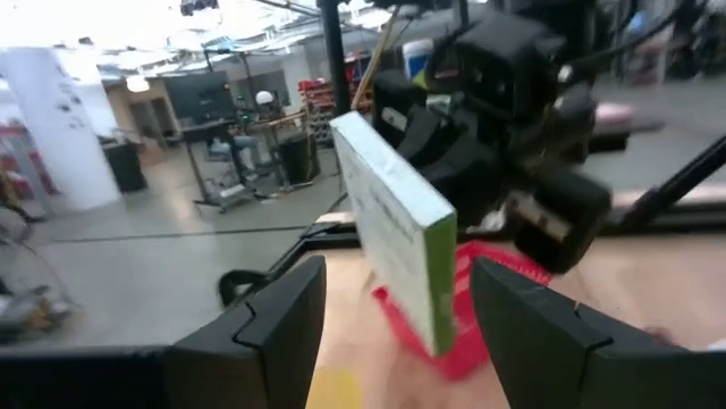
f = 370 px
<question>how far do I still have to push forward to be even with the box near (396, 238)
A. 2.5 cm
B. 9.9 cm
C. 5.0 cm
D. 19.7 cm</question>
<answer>C</answer>
